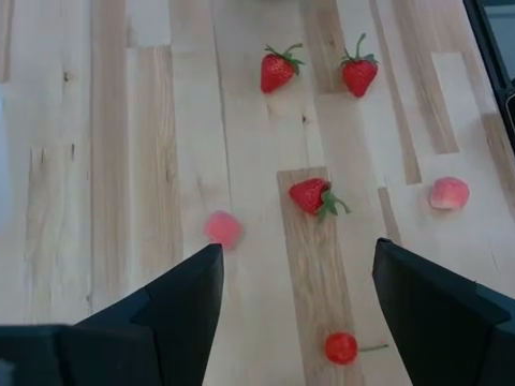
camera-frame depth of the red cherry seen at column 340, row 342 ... 0.263 m.
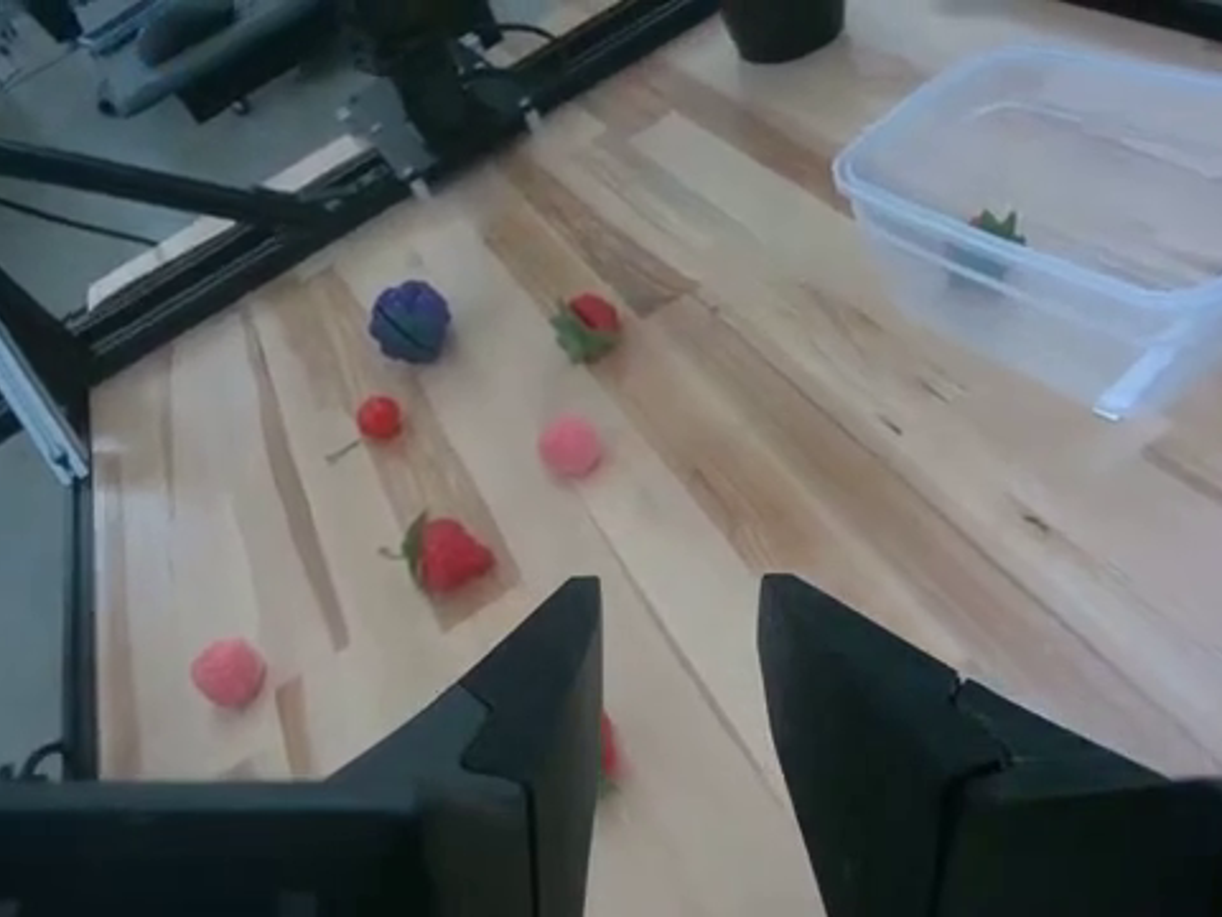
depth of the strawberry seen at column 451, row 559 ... 0.394 m.
